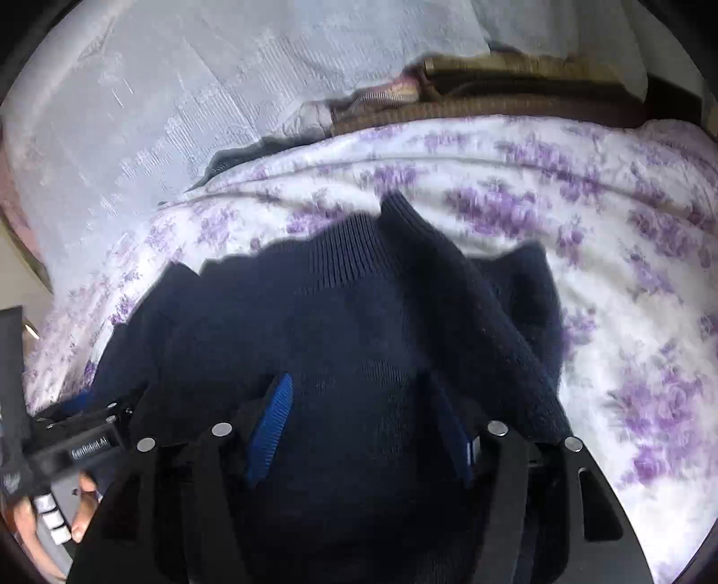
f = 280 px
**Question:** Who is nearer to the camera, the point at 385,115 or the point at 298,170?
**Answer:** point at 298,170

**Question:** If I'm looking through this camera, how far away is the point at 505,398? Measure in inches. Just the number.
**Answer:** 3.6

**Question:** The point at 156,256 is how far from the camera? Measure in inches. Just the number.
**Answer:** 12.6

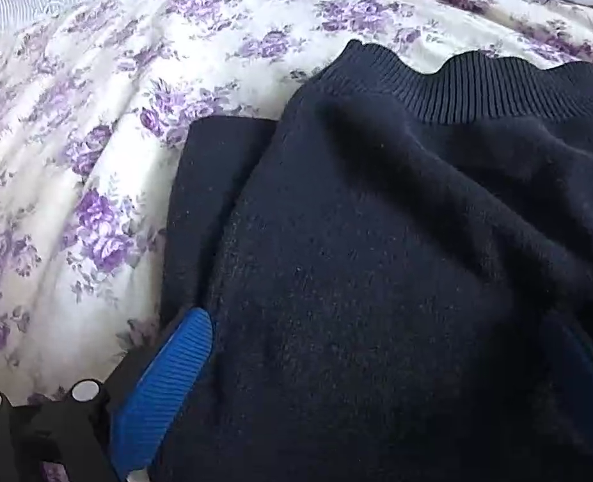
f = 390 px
**Question:** Who is nearer to the camera, the point at 446,37 or the point at 238,316?
**Answer:** point at 238,316

**Question:** If I'm looking through this camera, how far away is the point at 106,202? Measure in inches. Just the number.
**Answer:** 7.1

**Question:** The point at 312,238 is how far from the camera? Measure in inches. Just the number.
**Answer:** 5.6

